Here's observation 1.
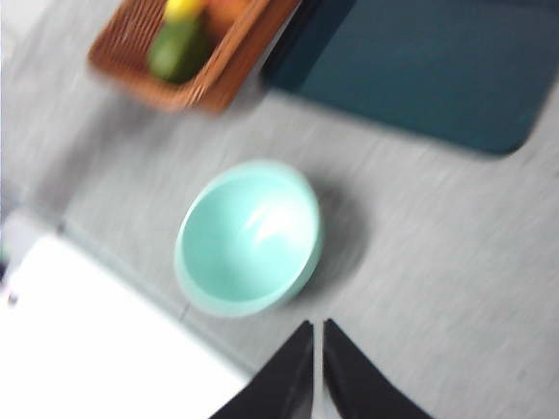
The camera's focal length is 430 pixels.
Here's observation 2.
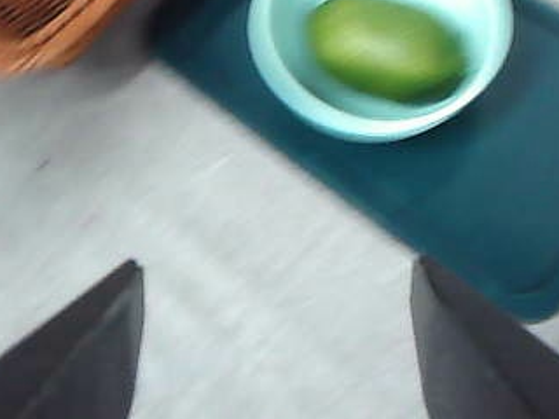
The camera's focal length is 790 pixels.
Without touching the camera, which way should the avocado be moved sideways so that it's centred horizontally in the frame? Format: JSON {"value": "left"}
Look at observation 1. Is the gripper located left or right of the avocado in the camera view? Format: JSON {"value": "right"}
